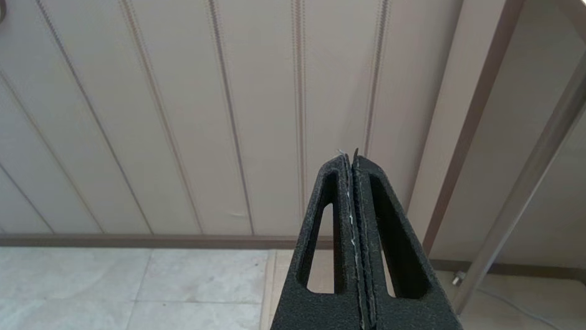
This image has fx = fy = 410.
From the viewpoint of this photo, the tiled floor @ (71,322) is 33 inches away.
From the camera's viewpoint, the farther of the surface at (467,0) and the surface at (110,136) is the surface at (110,136).
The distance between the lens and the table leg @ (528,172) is 17 inches.
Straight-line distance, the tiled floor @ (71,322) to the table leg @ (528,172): 35 inches.
